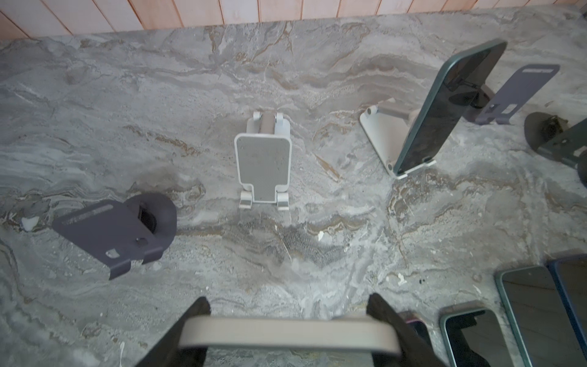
Depth reading at the empty white phone stand seen at (263, 165)?
Options: 25.1 centimeters | 14.5 centimeters | 75.2 centimeters | 43.5 centimeters
Answer:
25.1 centimeters
Judge whether point (423, 26) lies more than 60 centimeters away from the camera.
Options: No | Yes
Answer:
No
distance from camera to point (362, 75)?
Options: 24.8 centimeters | 75.5 centimeters | 52.1 centimeters | 35.9 centimeters
Answer:
35.9 centimeters
How much farther into the scene does point (382, 15) lie than point (142, 80)?
Options: 33.5 centimeters | 6.2 centimeters | 19.1 centimeters | 10.9 centimeters
Answer:
6.2 centimeters
